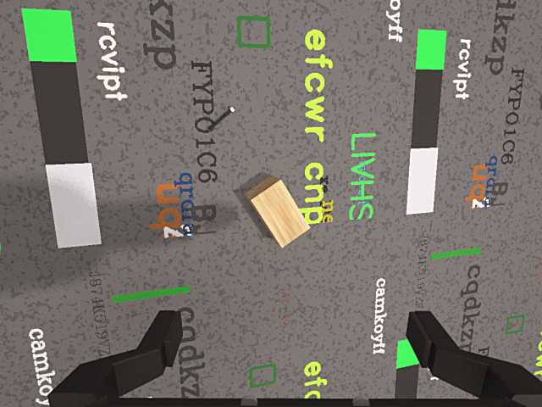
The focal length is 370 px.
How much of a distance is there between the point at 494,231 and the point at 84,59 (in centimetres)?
38.7

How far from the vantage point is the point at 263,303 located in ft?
1.035

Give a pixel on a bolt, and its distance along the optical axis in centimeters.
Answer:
(222, 118), 27.1 centimeters

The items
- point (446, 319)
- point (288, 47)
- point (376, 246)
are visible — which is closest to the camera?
point (288, 47)

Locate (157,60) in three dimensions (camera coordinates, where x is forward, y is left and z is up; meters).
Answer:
(0.254, 0.078, 0.098)

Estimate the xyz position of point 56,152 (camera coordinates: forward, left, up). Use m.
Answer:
(0.249, 0.145, 0.035)

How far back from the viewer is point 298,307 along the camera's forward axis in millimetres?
326

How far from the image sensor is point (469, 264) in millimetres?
369

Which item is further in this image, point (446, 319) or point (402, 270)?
point (446, 319)

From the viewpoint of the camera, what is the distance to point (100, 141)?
0.837 feet

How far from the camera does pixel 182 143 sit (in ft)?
0.886

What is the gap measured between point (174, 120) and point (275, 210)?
0.098 metres

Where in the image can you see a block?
[277,210]

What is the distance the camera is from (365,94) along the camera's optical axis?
0.301 metres

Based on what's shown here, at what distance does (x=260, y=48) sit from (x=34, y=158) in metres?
0.173

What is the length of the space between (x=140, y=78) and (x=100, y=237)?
0.117 metres

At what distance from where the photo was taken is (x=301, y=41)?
0.913 feet

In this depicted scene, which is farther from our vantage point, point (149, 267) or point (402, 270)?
point (402, 270)

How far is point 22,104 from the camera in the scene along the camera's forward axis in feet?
0.782
